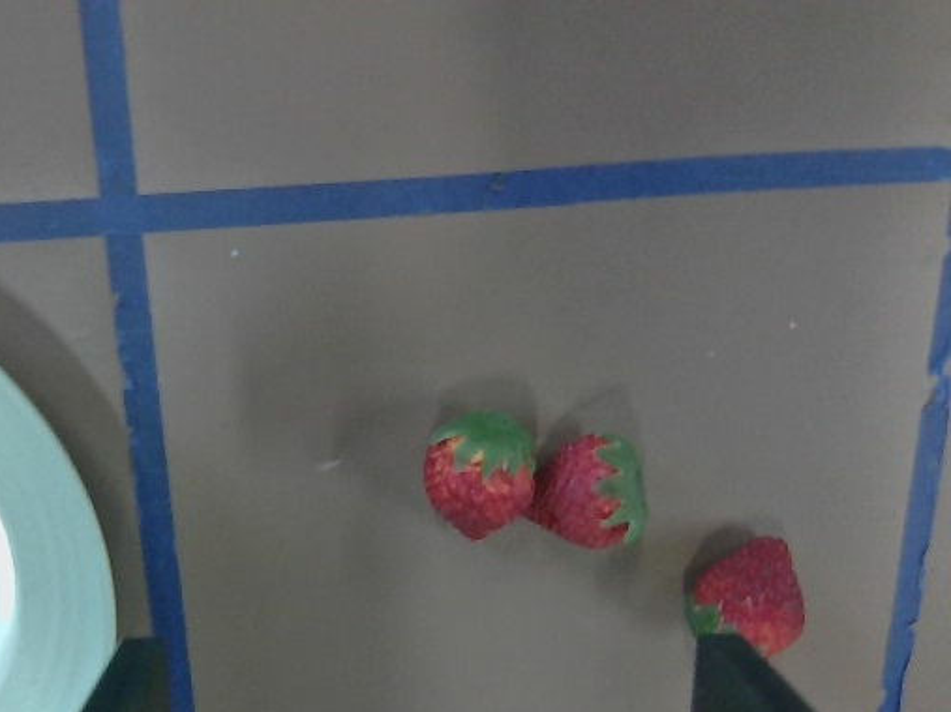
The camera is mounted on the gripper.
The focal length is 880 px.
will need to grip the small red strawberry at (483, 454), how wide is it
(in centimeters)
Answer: 2.9 cm
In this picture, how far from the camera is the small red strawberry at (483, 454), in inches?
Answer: 9.1 in
